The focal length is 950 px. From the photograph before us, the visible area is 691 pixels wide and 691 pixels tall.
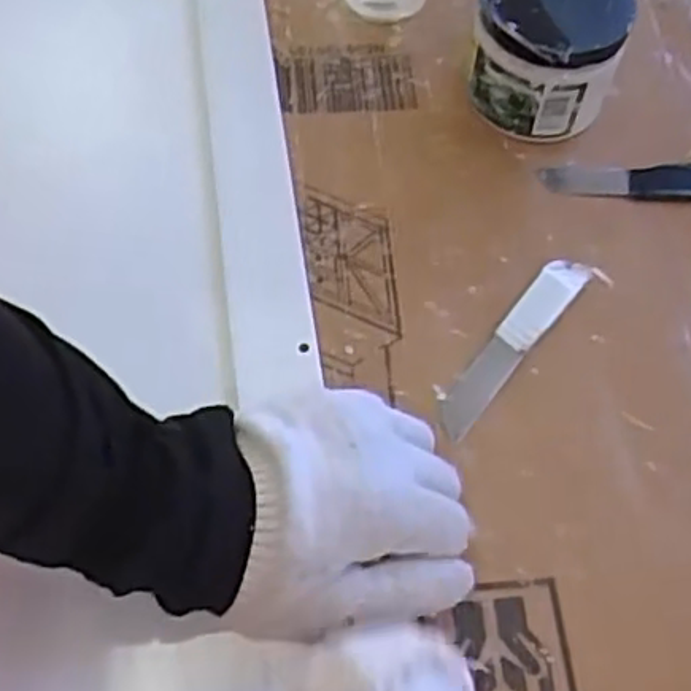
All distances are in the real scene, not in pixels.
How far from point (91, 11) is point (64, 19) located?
0.040 meters

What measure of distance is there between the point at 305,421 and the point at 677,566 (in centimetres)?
17.6

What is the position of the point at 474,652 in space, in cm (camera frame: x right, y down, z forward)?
(5.4, 12.7, 40.4)

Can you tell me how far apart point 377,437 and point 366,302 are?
0.346 ft

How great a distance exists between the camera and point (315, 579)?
14.72 inches

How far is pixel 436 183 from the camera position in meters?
0.511

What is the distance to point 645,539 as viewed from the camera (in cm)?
42.8

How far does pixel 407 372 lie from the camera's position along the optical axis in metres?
0.463

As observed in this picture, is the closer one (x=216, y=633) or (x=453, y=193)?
(x=216, y=633)

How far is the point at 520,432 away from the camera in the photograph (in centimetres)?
44.8

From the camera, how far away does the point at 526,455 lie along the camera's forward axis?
0.443m

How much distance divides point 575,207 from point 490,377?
114 millimetres

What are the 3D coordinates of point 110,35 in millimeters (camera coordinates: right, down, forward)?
(-234, -309, 943)

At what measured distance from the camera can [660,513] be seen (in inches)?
17.08

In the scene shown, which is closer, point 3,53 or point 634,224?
point 634,224

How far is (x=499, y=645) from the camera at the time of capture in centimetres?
40.7

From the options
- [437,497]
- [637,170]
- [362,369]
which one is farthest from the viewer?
[637,170]

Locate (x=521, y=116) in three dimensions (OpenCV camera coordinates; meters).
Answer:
(0.095, -0.123, 0.503)

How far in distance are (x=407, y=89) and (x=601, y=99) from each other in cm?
10.9

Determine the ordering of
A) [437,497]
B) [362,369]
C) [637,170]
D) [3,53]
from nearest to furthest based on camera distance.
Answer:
1. [437,497]
2. [362,369]
3. [637,170]
4. [3,53]

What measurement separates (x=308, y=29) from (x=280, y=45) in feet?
0.069

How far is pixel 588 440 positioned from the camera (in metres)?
0.449

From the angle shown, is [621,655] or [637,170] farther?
[637,170]
